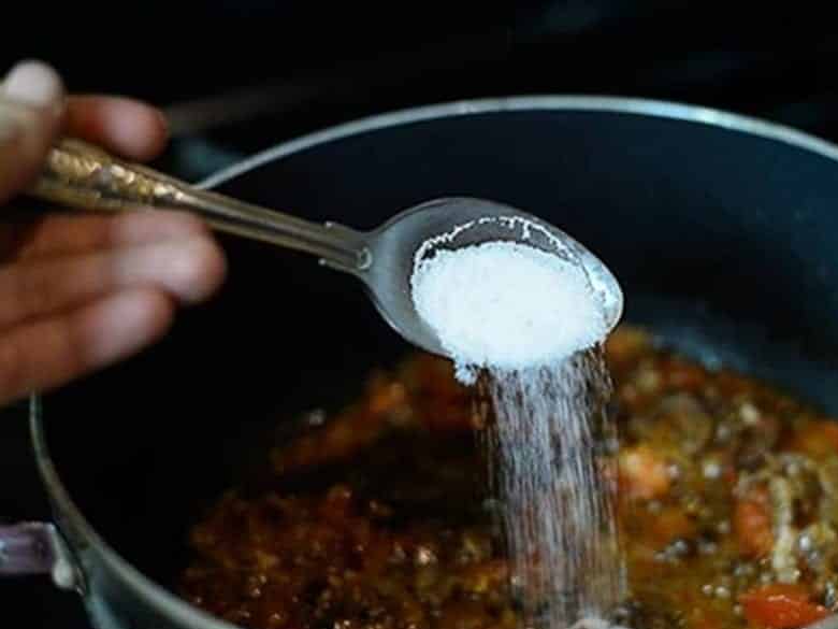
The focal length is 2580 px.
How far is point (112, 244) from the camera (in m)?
0.59
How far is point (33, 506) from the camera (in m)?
0.64
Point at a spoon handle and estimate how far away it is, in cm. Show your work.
Pixel: (161, 190)
Endpoints: (45, 165), (367, 252)
Span in the image = √((367 − 45)² + (252 − 165)²) = 334 px
Actual span ≈ 7.5 cm
Distance = focal length × actual span ÷ span in the image = 2580 × 7.5 ÷ 334 = 57.9 cm
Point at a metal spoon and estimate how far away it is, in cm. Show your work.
Pixel: (328, 238)
Endpoints: (40, 177), (620, 289)
Span in the image = √((620 − 40)² + (289 − 177)²) = 591 px
Actual span ≈ 14.1 cm
Distance = focal length × actual span ÷ span in the image = 2580 × 14.1 ÷ 591 = 61.6 cm
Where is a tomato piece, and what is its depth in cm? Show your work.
Pixel: (780, 608)
Endpoints: (739, 602), (827, 611)
Span in the image = √((827 − 739)² + (611 − 602)²) = 88 px
Actual span ≈ 2.1 cm
Distance = focal length × actual span ÷ span in the image = 2580 × 2.1 ÷ 88 = 61.6 cm
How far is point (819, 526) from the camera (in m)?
0.65
